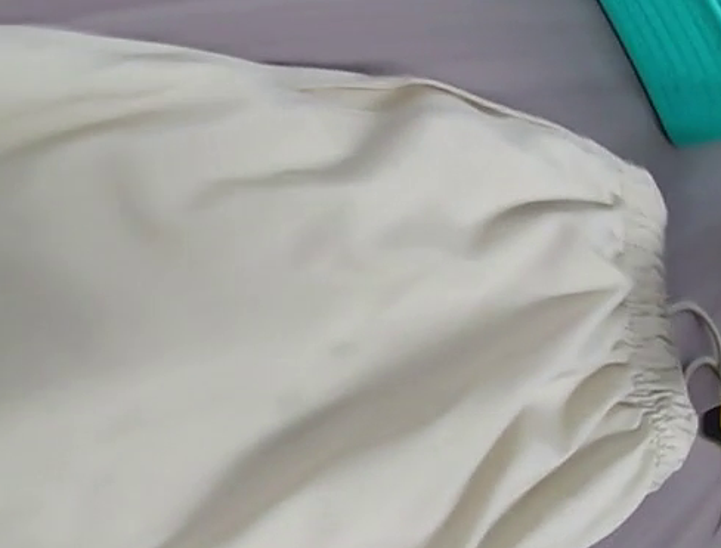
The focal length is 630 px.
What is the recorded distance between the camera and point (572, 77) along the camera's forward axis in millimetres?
414

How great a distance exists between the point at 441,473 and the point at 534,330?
8.8 cm

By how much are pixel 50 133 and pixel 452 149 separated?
18.4 centimetres

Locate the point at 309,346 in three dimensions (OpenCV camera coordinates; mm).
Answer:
(-20, 29, 250)

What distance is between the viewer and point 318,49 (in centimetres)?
30.0

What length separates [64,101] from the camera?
225 millimetres

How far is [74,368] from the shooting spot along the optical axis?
0.658ft

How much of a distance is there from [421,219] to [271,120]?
0.277ft

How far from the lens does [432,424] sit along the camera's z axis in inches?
10.49

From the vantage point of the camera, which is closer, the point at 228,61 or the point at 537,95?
the point at 228,61

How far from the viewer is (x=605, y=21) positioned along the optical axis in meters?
0.47

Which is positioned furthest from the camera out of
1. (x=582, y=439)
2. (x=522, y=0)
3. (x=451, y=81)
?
(x=522, y=0)

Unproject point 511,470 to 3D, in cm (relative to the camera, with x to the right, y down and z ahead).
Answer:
(7.0, 8.8, 26.9)

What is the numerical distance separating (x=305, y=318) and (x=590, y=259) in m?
0.17

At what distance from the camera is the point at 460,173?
0.980ft

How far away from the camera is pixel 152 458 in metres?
0.21

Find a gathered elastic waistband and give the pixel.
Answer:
(655,343)

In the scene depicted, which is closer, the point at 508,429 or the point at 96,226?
the point at 96,226
